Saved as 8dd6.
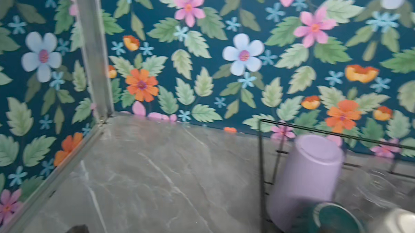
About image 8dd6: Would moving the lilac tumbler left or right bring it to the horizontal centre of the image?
left
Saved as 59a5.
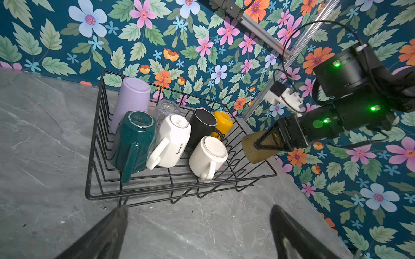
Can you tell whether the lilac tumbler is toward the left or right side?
left
